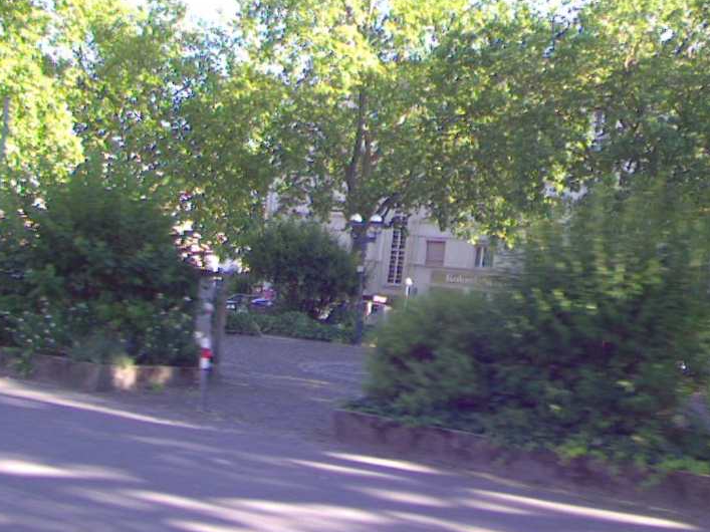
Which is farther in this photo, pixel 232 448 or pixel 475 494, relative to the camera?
pixel 232 448

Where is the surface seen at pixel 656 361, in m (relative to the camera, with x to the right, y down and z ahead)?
(2.49, 0.76, 8.03)

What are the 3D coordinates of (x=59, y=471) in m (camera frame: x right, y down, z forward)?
(-2.11, 1.42, 7.15)

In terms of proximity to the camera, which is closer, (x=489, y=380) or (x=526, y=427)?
(x=526, y=427)

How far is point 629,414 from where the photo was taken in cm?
820

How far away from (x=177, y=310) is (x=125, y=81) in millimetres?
40048

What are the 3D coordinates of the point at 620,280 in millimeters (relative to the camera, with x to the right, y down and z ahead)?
(2190, 114, 8061)

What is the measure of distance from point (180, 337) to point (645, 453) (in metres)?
6.53

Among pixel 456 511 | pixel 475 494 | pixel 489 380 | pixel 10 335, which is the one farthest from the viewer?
pixel 10 335

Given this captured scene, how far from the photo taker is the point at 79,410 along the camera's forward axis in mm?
10111

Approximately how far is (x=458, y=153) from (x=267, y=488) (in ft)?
137

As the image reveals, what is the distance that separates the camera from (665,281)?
8651 mm

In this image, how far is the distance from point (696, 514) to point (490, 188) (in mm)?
41197

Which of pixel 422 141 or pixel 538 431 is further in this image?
pixel 422 141

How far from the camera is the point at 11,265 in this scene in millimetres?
12252

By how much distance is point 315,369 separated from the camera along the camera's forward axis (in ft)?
58.2

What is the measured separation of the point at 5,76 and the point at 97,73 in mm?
17167

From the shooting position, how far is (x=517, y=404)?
9.01m

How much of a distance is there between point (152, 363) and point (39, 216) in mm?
2135

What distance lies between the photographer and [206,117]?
53984 millimetres

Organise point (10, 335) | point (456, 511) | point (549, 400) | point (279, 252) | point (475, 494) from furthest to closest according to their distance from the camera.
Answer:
point (279, 252), point (10, 335), point (549, 400), point (475, 494), point (456, 511)

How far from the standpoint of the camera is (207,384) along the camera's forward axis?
12.8m

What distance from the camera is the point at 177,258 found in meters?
13.2
